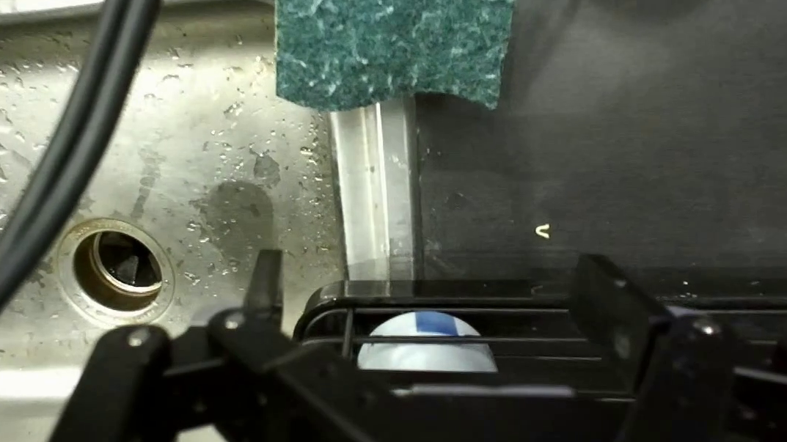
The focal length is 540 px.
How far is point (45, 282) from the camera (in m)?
0.534
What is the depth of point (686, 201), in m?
0.300
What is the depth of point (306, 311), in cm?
28.0
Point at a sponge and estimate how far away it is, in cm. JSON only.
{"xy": [393, 28], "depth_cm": 24.4}
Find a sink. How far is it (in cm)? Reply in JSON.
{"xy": [213, 149], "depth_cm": 45.3}
